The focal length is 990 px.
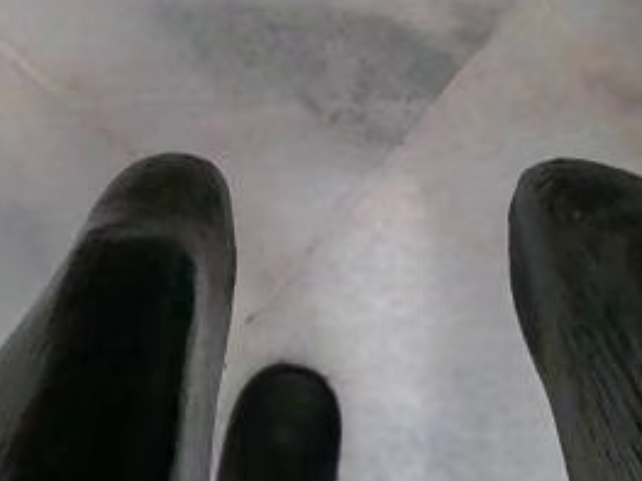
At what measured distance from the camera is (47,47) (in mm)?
644

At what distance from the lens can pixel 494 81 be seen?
0.654 meters

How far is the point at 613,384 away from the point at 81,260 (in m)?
0.041

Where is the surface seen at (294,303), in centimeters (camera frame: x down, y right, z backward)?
(4.0, -1.8, -64.5)

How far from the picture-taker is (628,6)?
2.166 feet

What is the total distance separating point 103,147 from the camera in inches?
25.32

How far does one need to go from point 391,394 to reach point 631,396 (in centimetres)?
57.7

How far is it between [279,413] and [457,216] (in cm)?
17.0

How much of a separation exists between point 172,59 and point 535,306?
57.5 centimetres

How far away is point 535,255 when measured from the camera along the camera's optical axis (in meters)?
0.097

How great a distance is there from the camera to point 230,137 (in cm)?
64.7

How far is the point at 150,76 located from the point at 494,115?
0.229m

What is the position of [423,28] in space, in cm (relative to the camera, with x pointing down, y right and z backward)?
(-14.1, 6.8, -65.3)

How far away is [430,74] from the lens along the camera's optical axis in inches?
25.68

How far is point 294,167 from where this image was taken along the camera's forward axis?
0.648 metres

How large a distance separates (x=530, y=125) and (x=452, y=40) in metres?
0.075

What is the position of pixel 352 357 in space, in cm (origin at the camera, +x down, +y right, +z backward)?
(7.3, 1.9, -64.5)

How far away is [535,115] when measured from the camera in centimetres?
65.5
